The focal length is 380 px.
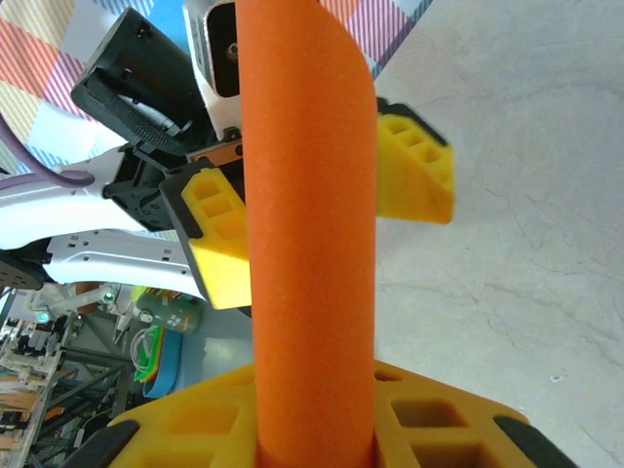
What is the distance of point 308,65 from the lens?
0.053 m

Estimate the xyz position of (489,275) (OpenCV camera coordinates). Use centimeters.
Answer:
(16.7, 3.7, 34.8)

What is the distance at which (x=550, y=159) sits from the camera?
0.342 m

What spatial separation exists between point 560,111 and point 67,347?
3250mm

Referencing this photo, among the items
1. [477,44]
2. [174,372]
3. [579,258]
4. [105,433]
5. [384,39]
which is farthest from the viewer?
[174,372]

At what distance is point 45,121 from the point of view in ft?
2.003

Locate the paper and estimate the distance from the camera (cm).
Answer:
[310, 243], 5.5 cm

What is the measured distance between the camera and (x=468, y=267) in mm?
369

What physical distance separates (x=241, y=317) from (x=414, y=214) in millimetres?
585

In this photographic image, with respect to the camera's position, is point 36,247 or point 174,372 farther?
point 174,372

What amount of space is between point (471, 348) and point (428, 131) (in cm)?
22.8

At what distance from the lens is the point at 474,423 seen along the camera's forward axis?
62 mm

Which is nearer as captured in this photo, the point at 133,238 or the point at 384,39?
the point at 133,238

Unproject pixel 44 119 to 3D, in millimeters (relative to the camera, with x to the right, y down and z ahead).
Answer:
(-423, -186, 609)

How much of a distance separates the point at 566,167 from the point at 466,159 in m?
0.109

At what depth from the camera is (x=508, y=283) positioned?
1.087 ft

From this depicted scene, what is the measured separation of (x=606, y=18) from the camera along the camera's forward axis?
34.8cm

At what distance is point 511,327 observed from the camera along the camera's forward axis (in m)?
0.316
